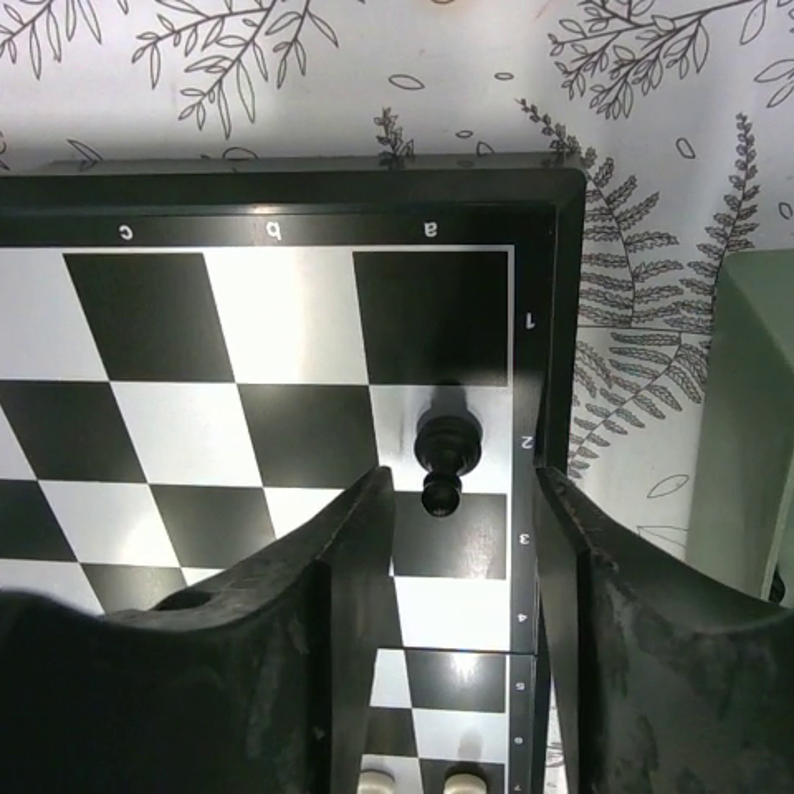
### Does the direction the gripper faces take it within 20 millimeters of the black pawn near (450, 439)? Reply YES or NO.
YES.

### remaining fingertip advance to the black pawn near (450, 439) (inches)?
About 0.3 inches, forward only.

